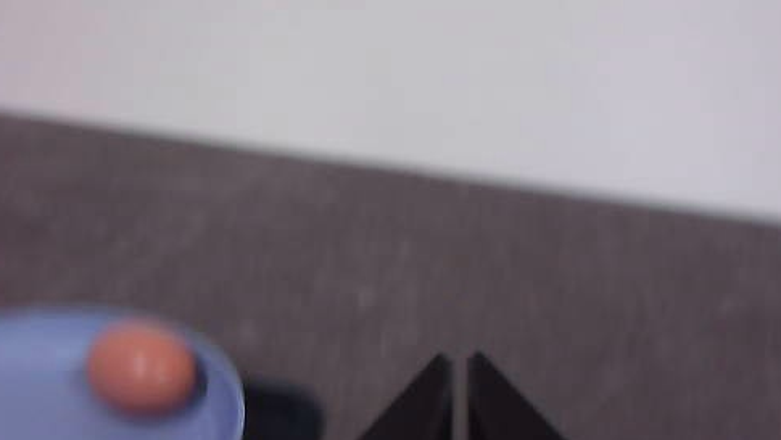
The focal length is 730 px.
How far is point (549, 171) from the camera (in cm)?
75.6
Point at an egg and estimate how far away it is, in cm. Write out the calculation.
Position in the image: (140, 368)
Edges: (95, 342), (189, 395)
Size in pixels = sqrt((189 - 95)^2 + (395 - 342)^2) = 108 px
Physical size: about 5.4 cm
Distance = focal length * physical size / size in pixels = 730 * 5.4 / 108 = 36.5 cm
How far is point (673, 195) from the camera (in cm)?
75.5
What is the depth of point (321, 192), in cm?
68.0
